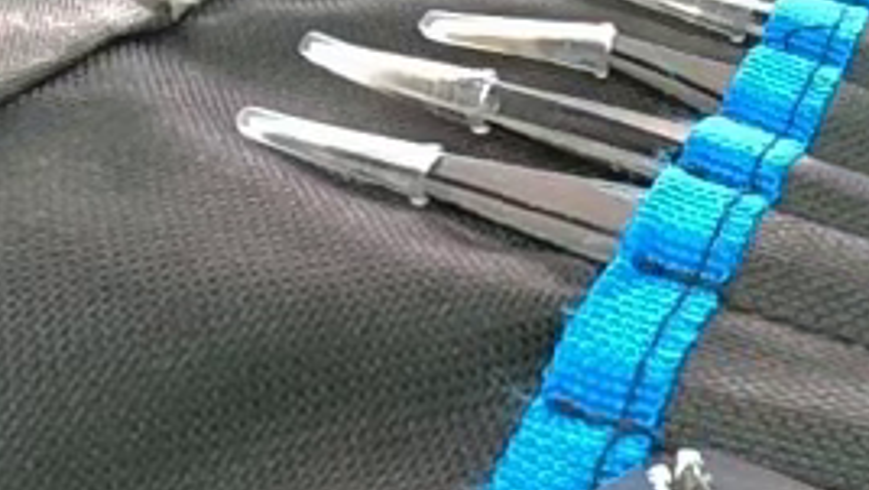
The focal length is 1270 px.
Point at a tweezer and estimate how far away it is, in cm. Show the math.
Location: (578, 215)
Endpoints: (276, 151), (625, 226)
Apparent span = √((625 − 276)² + (226 − 151)²) = 357 px
Real span ≈ 4.2 cm
Distance from the camera = focal length × real span ÷ apparent span = 1270 × 4.2 ÷ 357 = 14.9 cm
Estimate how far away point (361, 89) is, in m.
0.162
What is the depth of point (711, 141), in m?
0.154
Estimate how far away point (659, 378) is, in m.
0.123
